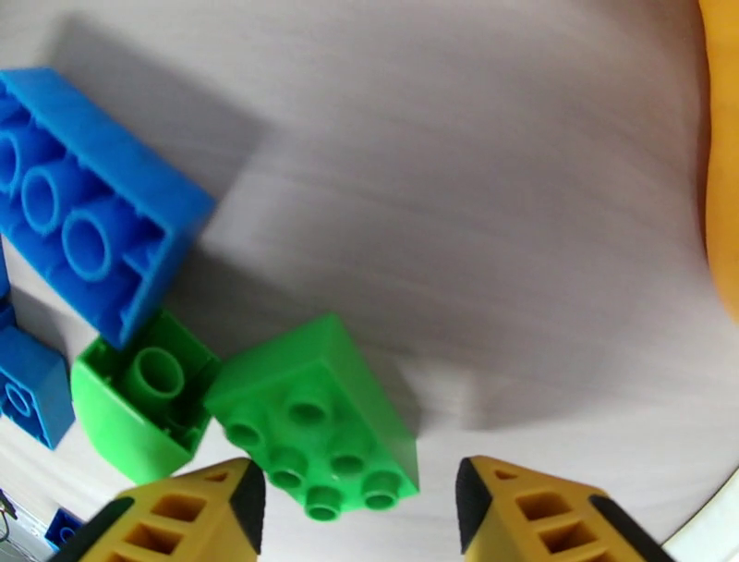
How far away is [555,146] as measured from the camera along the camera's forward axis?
6.6 centimetres

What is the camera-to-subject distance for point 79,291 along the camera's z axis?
0.062 metres

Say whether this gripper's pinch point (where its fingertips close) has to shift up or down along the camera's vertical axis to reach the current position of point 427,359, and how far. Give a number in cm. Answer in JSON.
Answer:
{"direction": "up", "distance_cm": 3.2}

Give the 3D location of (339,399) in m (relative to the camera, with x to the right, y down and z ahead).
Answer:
(-0.005, 0.021, 0.072)

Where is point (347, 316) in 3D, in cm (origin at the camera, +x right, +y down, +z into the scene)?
(-0.4, 0.7, 8.4)

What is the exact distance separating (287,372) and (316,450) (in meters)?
0.020

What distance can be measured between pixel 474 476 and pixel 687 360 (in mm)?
81

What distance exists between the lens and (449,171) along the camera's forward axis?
7.0 centimetres

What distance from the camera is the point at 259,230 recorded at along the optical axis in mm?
76

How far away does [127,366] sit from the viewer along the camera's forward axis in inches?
2.83

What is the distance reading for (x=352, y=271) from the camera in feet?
0.261

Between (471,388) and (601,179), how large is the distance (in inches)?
2.29

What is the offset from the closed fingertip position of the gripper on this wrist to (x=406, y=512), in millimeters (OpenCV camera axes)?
(12, 30, 28)

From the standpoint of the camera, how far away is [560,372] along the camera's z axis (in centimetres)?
8.9

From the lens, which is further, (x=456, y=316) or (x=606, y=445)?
(x=606, y=445)

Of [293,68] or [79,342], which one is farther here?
[79,342]

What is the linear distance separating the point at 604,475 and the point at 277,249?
0.138m

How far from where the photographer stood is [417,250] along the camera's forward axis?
77mm

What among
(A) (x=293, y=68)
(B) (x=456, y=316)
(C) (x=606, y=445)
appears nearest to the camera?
(A) (x=293, y=68)

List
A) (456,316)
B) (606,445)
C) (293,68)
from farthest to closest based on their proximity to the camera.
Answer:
1. (606,445)
2. (456,316)
3. (293,68)

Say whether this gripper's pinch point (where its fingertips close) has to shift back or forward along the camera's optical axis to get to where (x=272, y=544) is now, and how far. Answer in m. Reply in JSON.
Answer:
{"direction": "forward", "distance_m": 0.046}

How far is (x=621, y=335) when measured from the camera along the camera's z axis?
0.276ft

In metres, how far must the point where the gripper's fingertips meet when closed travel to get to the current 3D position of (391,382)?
0.026

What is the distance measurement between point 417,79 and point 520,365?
6.8cm

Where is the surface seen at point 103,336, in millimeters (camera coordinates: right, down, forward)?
(-53, 10, 64)
